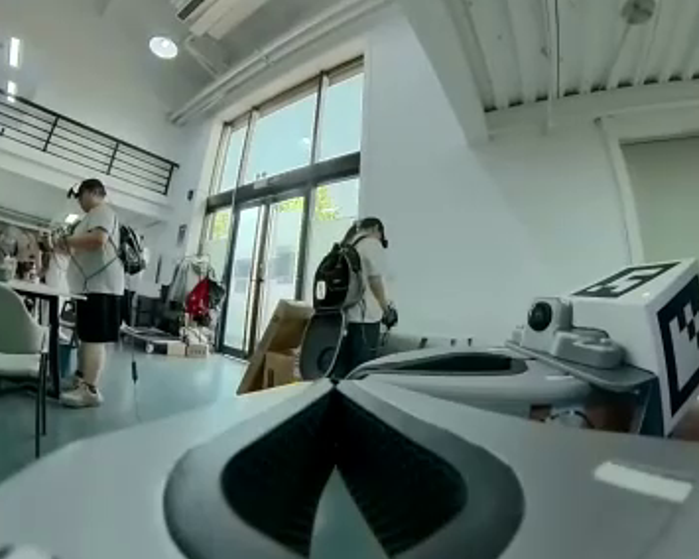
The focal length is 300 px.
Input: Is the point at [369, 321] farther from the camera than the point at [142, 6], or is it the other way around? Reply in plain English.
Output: The point at [142, 6] is the farther one.
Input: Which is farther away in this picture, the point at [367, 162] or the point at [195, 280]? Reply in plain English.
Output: The point at [195, 280], I'd say.
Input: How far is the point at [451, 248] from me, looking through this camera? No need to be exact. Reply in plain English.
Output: Roughly 243 centimetres from the viewpoint.
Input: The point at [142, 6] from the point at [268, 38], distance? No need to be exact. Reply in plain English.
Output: Roughly 244 centimetres in a straight line.
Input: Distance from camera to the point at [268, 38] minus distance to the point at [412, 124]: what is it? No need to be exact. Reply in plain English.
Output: It's 122 centimetres farther away.
